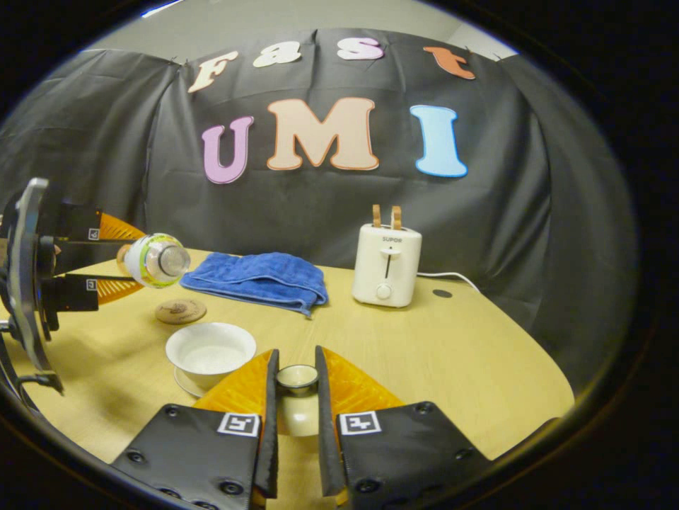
depth difference (pixel <296, 224> farther than pixel <190, 336>) (cm): 57.7
depth difference (pixel <217, 234> farther than pixel <279, 91>) (cm): 21.4
depth difference (pixel <308, 120> farther than pixel <186, 300>) (cm): 27.5
depth difference (pixel <111, 242> farther than the teacup lid at <297, 377>) (cm): 7.7
distance between pixel <217, 234> and the teacup lid at <297, 377> (cm): 88.1
line length pixel <308, 120> to pixel <296, 224> (cm): 42.0
3D distance between pixel <279, 91> and pixel <111, 242> (cm): 80.7
